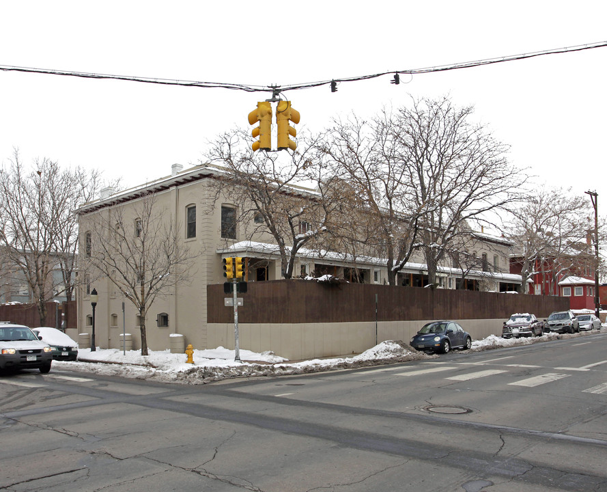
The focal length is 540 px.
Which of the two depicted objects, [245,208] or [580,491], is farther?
[245,208]

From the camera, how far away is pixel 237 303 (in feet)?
65.7

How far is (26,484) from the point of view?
19.7ft

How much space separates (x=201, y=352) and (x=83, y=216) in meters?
14.1

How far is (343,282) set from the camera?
2386 centimetres

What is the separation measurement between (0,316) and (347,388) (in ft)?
123

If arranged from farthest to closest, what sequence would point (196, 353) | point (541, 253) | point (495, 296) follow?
point (541, 253) > point (495, 296) > point (196, 353)

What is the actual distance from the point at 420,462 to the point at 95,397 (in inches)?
339

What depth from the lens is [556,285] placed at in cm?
6191

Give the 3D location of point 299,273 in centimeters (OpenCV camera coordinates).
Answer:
(-22, 151, 2983)

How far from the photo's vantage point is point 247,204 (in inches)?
1120

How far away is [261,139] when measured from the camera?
1048cm

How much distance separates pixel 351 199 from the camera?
23.0 metres

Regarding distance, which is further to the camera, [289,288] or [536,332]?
[536,332]

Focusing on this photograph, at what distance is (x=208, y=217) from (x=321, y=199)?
23.1 ft

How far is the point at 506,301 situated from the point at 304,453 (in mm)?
36563

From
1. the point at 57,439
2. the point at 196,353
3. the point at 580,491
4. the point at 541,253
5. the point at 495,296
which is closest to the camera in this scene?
the point at 580,491

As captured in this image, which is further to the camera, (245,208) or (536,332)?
(536,332)

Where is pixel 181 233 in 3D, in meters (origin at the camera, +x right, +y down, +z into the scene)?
(-6.40, -0.66, 28.53)

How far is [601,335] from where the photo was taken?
39.2 meters

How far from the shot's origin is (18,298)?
66188mm

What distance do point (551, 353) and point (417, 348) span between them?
5547 mm

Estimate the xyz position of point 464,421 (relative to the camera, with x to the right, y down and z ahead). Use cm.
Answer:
(273, 297, 923)
